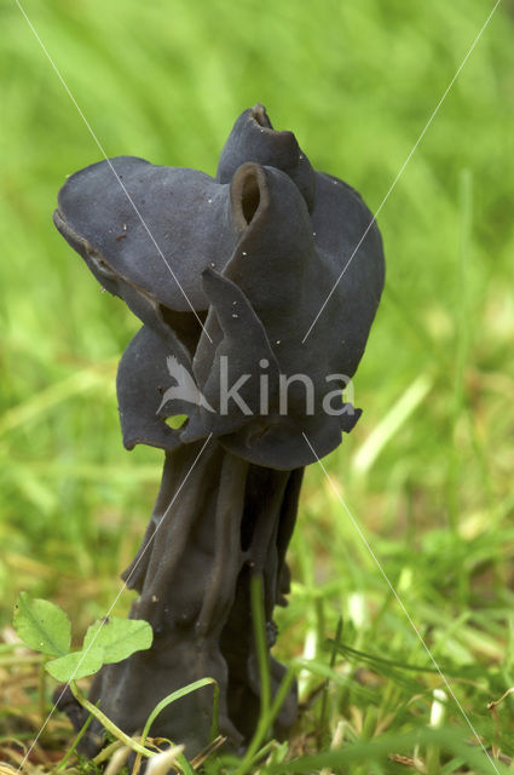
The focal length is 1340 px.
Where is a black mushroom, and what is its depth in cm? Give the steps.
Location: (229, 391)
Edge pixels: (195, 750), (248, 110)
Apparent size = √((248 - 195)² + (750 - 110)²) = 642 px
Physical size ≈ 8.8 cm
Distance = focal length · physical size / apparent size = 1340 · 8.8 / 642 = 18.4 cm
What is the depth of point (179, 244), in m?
0.18
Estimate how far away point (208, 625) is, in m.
0.20
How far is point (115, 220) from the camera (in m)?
0.18
